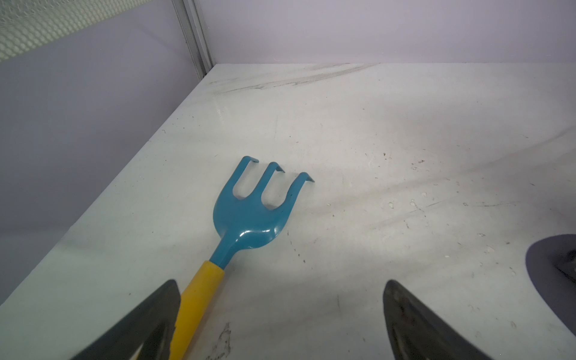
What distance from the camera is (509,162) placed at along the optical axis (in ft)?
0.644

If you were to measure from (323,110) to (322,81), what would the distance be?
3.23 inches

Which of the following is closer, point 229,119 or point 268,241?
point 268,241

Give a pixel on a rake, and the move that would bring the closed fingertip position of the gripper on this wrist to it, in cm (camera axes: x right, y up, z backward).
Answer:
(249,212), offset (-2.8, 2.4, -6.9)

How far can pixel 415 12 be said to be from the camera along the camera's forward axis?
0.324m

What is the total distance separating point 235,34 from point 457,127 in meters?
0.404

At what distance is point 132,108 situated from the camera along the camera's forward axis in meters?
0.301

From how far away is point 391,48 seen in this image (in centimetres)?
36.3

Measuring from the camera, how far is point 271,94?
12.55 inches

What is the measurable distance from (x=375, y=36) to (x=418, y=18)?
0.064m

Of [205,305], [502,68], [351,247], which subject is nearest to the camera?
[205,305]

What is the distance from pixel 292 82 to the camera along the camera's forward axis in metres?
0.339

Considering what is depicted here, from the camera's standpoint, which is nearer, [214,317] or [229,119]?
[214,317]

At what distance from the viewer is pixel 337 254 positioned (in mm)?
156

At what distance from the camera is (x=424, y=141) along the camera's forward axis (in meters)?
0.224

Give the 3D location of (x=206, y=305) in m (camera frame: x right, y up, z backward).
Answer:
(-0.050, -0.078, -0.131)

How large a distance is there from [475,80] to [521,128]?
0.105 meters

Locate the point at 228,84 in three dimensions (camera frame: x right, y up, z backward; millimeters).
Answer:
(-96, 151, -353)
